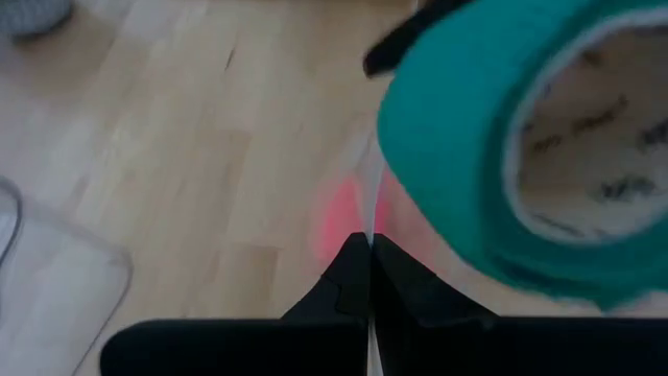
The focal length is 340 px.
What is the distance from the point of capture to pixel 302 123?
30.1cm

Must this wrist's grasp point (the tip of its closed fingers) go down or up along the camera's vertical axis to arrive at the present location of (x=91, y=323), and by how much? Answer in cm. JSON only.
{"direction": "down", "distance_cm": 7.5}

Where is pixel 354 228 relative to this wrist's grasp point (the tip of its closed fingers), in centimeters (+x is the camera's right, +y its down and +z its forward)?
(0.4, 0.9, 15.0)

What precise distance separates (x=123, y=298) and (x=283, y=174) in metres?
0.148

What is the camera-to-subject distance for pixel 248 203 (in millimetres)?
271

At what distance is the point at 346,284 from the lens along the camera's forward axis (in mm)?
70

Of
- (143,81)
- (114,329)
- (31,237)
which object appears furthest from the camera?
(143,81)

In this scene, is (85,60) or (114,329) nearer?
(114,329)

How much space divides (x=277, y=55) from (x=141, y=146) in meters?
0.153

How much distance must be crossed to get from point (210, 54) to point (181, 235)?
0.189 meters

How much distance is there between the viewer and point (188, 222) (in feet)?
0.872

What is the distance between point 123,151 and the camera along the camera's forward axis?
29.6cm

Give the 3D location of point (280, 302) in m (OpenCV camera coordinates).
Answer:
(-0.040, 0.079, 0.238)

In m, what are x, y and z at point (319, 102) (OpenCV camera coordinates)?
(-0.015, -0.081, 0.309)

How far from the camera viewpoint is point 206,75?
0.329 m

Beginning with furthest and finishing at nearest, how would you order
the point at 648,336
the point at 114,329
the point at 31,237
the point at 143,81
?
the point at 143,81, the point at 31,237, the point at 114,329, the point at 648,336

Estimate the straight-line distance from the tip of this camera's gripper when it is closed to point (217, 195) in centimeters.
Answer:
19.7

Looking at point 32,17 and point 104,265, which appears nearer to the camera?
point 104,265

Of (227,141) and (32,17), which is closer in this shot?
(227,141)

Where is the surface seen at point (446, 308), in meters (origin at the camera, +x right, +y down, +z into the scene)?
(0.020, 0.021, 0.061)

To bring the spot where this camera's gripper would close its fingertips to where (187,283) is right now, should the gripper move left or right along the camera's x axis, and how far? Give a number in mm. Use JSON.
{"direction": "left", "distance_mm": 119}

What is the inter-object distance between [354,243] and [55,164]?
32.3cm

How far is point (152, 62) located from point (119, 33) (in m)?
0.063

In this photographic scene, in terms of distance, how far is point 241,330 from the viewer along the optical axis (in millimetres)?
35

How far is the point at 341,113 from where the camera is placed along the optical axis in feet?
0.996

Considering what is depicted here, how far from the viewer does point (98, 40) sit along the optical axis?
1.167 ft

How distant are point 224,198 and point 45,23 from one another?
28.5 cm
